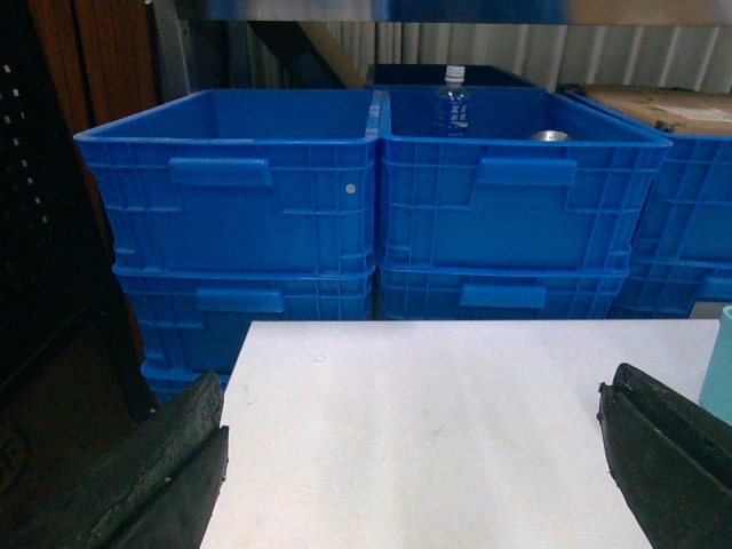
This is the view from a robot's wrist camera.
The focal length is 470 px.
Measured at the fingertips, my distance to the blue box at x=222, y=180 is 420 mm.
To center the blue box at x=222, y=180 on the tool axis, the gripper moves 159 mm to the left and 74 mm down.
